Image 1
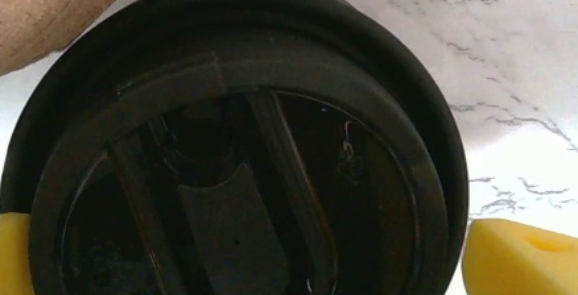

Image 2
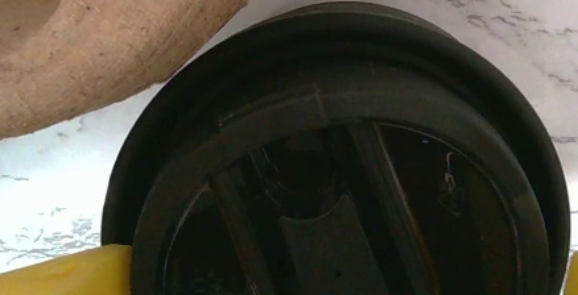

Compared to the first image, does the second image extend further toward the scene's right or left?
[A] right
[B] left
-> [B] left
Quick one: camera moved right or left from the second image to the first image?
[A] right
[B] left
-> [A] right
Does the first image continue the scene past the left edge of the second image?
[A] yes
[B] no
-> [B] no
